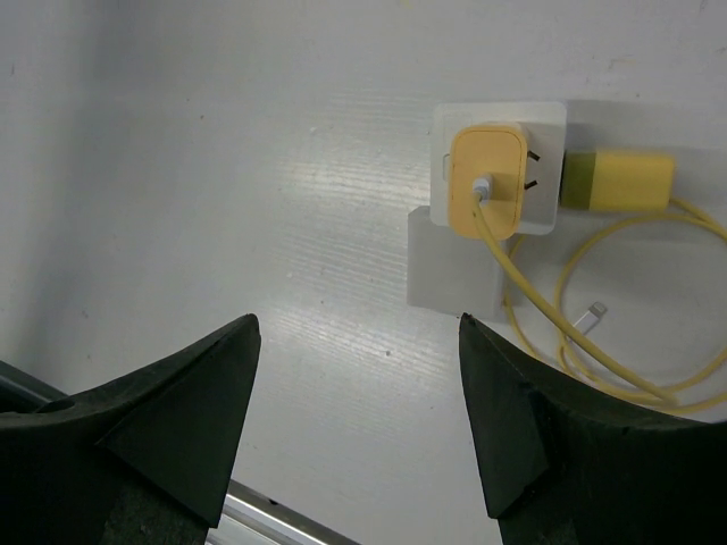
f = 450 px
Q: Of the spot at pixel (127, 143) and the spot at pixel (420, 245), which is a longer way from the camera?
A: spot at pixel (127, 143)
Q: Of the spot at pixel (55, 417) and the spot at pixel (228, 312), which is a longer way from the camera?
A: spot at pixel (228, 312)
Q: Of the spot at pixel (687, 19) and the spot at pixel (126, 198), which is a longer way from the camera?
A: spot at pixel (126, 198)
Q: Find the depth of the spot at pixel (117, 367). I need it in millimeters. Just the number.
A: 408
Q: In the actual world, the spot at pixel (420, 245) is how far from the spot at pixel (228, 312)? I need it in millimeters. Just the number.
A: 181
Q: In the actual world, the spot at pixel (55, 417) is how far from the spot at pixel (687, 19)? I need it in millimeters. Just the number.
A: 318
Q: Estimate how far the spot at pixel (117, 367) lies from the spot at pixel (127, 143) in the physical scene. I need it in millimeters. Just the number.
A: 205
